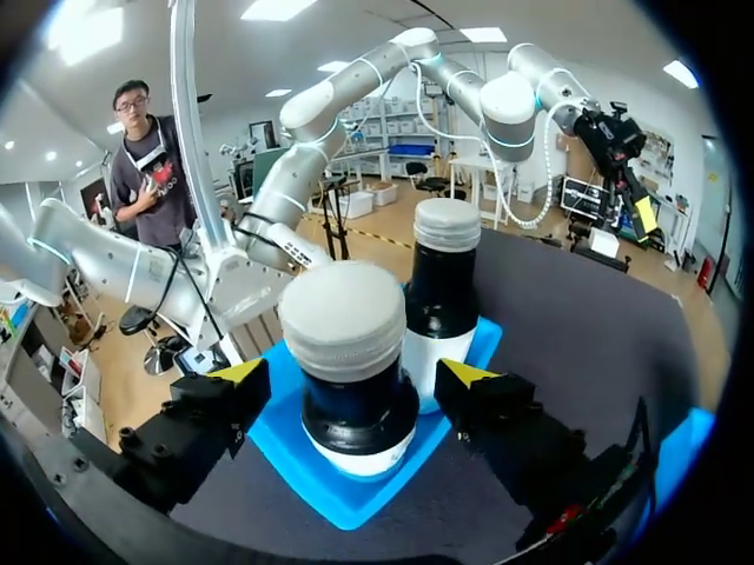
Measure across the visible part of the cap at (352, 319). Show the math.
Actual size ~ 4.2 cm
Endpoints: (284, 336), (404, 308)
Size in the image = sqrt((404 - 284)**2 + (336 - 308)**2) = 123 px
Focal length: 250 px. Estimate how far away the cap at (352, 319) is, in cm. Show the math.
Depth = focal length * actual size / size in the image = 250 * 4.2 / 123 = 8.5 cm
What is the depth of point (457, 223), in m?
0.122
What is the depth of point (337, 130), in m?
0.526
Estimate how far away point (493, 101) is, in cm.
29.1
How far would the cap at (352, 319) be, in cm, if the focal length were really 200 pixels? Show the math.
Depth = focal length * actual size / size in the image = 200 * 4.2 / 123 = 6.8 cm
